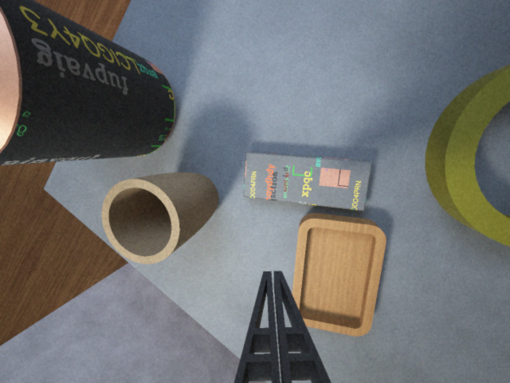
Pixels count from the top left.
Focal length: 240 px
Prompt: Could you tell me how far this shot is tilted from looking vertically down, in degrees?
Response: 16°.

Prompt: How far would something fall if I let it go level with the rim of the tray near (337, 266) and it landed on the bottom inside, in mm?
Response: 8 millimeters.

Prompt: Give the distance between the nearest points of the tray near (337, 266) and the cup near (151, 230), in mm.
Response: 62 millimeters.

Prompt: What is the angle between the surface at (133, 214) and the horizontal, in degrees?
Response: 89°.

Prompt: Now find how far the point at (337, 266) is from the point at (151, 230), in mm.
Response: 131 millimeters.

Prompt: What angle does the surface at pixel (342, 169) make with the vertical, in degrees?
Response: 90°.

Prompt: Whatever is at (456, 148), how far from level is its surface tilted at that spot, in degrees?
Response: 0°.

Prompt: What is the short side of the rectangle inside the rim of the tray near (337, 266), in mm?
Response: 44 millimeters.

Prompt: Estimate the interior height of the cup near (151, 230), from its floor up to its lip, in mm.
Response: 65 millimeters.

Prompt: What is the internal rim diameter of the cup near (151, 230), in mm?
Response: 38 millimeters.

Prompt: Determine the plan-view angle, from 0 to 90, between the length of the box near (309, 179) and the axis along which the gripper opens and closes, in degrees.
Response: 6°.

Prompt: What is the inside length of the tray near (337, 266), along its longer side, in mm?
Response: 71 millimeters.

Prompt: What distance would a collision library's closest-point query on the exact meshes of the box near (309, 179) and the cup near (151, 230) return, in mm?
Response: 21 millimeters.

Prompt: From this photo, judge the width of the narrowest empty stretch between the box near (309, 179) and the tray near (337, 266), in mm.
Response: 8 millimeters.

